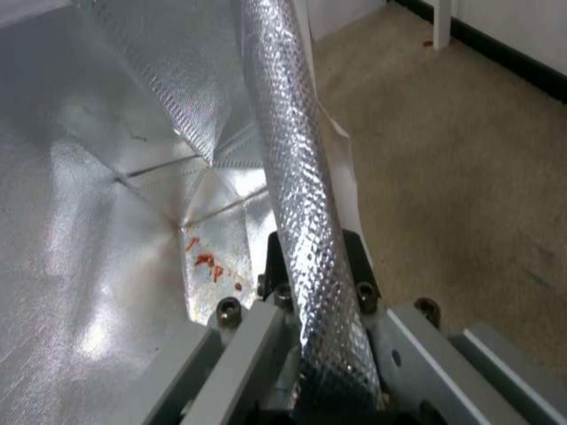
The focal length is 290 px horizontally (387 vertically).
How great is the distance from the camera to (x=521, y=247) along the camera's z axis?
60.6 cm

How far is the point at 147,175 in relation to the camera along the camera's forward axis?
26.3 cm

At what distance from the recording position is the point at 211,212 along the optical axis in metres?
0.310

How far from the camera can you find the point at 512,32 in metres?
0.851

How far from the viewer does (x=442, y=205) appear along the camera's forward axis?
2.342 ft

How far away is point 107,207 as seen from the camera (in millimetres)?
254

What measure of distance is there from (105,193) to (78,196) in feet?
0.073

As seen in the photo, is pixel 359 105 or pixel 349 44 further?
pixel 349 44

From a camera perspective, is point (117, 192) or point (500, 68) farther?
point (500, 68)

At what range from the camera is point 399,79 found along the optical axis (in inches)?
40.83

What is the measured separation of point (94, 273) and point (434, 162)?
81.3 cm

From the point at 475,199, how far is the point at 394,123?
32.0 centimetres

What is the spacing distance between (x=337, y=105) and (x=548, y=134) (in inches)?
23.93

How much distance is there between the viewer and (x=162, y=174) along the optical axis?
0.265 meters

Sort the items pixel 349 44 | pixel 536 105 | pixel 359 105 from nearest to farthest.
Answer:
pixel 536 105 < pixel 359 105 < pixel 349 44

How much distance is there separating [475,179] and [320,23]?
93.6 cm

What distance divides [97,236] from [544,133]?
3.235ft

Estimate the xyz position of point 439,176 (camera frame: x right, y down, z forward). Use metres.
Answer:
(0.412, -0.078, 0.763)

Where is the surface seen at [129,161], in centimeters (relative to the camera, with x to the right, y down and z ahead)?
(-13.4, -3.5, 24.5)

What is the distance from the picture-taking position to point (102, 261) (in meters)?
0.248

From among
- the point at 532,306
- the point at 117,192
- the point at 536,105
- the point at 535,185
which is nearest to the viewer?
the point at 117,192

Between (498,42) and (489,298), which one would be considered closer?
(489,298)

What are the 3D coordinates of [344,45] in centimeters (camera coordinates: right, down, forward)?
(26.8, -57.6, 128.6)
